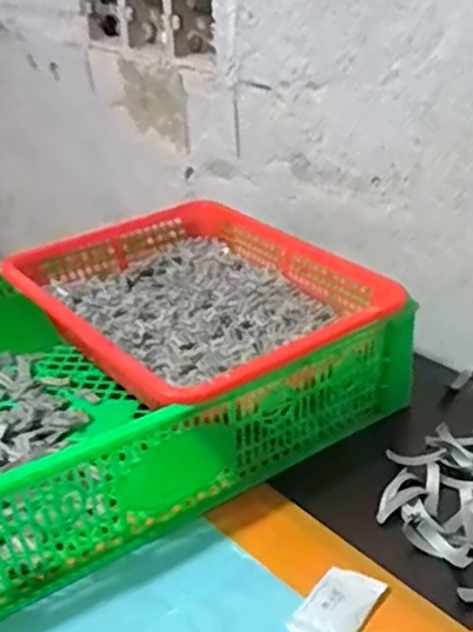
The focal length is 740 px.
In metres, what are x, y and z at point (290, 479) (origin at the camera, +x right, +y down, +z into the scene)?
(0.042, 0.127, 0.560)

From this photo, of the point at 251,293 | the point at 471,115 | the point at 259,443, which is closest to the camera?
the point at 259,443

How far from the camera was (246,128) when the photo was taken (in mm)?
846

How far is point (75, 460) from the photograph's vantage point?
1.474ft

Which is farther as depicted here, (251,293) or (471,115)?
(251,293)

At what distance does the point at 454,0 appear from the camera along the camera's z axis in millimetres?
596

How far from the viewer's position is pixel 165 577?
476mm

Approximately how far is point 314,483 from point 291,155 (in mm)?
377

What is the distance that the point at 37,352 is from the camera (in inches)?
27.96

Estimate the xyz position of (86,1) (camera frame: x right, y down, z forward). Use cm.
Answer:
(-17.5, -37.3, 99.4)

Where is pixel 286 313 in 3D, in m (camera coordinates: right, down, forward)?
(0.046, 0.000, 0.659)

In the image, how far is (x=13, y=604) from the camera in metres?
0.467

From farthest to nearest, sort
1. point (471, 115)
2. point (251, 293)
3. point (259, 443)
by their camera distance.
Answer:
point (251, 293), point (471, 115), point (259, 443)

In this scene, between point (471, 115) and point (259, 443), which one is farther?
point (471, 115)

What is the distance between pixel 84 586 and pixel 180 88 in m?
0.610

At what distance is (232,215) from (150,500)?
35.4cm

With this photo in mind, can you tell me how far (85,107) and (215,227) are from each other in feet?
1.279

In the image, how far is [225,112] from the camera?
33.57 inches

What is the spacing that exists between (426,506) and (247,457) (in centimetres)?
14.0

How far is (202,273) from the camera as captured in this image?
724 millimetres

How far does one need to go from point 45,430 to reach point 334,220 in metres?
0.363

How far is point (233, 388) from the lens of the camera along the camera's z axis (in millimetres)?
501
